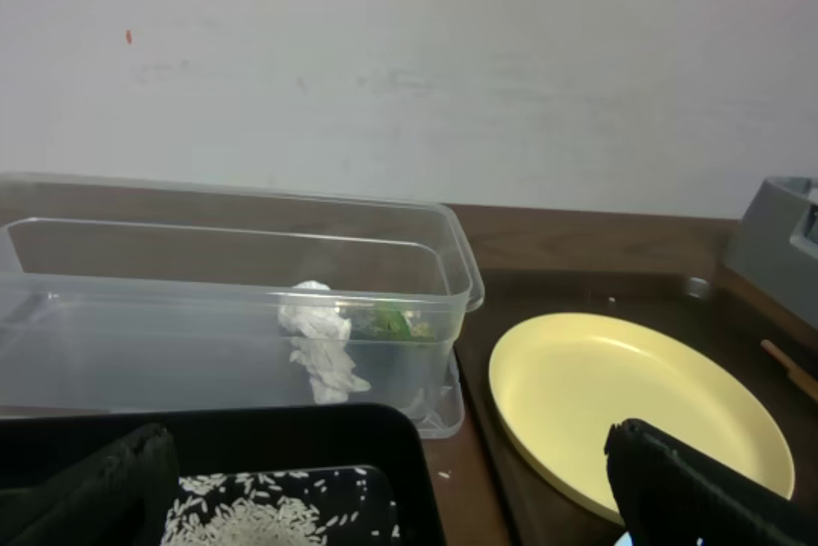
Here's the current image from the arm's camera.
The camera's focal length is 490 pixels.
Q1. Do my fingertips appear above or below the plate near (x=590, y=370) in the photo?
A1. The fingertips appear below the plate near (x=590, y=370) in the photo.

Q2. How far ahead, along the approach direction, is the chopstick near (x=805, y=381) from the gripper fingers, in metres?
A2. I'd say 0.234 m.

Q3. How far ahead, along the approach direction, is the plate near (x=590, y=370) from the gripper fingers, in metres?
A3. I'd say 0.226 m.

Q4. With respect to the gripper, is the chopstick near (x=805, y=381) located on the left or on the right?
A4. I'd say right.

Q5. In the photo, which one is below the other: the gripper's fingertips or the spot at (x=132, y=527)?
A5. In the photo, the spot at (x=132, y=527) is below the gripper's fingertips.

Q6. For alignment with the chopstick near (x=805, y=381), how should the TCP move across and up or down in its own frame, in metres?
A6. It's 0.323 m to the right and 0.170 m down in the gripper's frame.

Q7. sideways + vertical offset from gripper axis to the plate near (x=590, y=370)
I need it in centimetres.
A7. The sideways and vertical offset from the gripper's axis to the plate near (x=590, y=370) is 14.9 cm to the right and 15.4 cm down.

